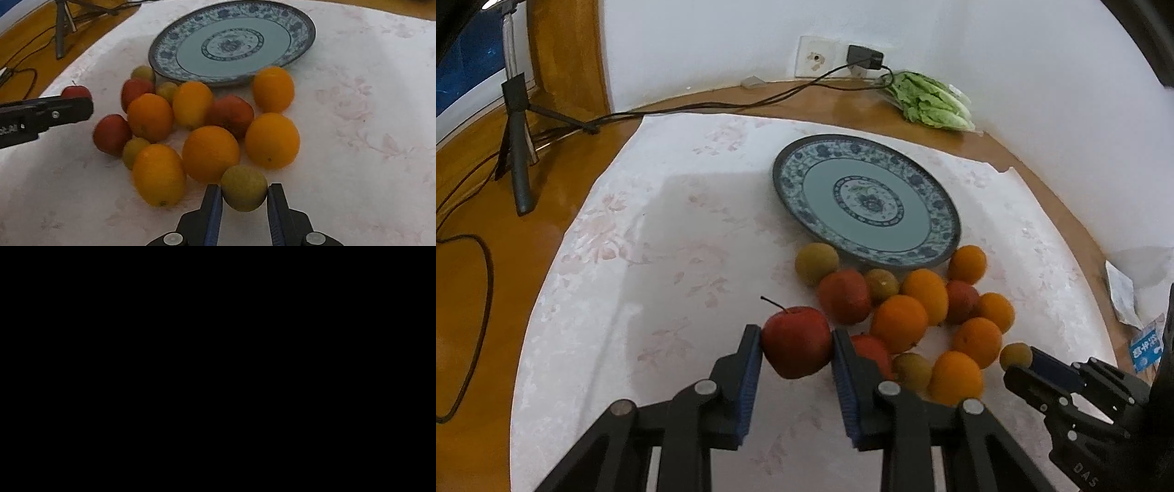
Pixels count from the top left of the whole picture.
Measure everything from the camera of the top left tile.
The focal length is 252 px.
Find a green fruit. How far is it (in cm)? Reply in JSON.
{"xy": [245, 189], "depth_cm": 11.7}
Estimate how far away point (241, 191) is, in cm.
11.7
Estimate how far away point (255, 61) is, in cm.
23.0
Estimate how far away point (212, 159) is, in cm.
13.5
